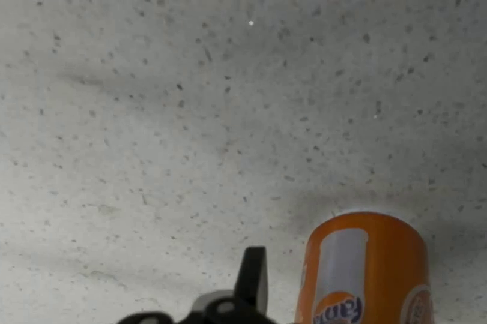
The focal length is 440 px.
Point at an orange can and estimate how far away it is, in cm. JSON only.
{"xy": [362, 309], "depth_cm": 14.7}
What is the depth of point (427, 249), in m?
0.20
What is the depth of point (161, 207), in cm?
20.4
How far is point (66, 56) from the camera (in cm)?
15.7
